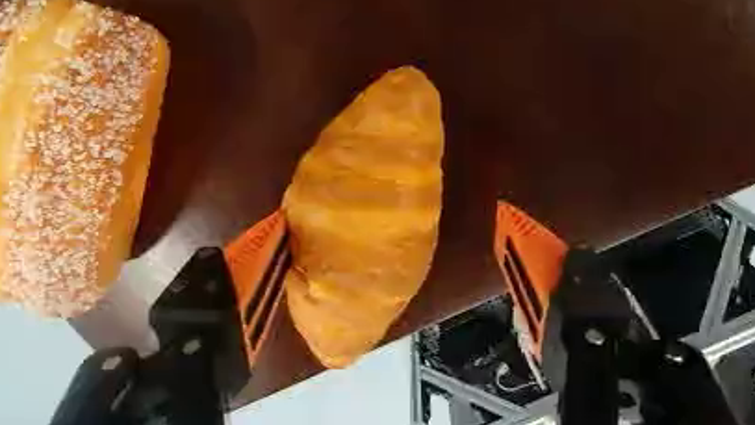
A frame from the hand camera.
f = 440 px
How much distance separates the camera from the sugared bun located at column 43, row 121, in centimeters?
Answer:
14.0 centimeters
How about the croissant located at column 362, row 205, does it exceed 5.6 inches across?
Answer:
no
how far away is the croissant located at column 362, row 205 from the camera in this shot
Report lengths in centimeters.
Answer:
16.1 centimeters
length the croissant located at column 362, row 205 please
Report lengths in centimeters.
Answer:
10.7 centimeters
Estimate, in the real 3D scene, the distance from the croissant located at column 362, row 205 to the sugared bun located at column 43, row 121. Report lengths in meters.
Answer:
0.106 meters
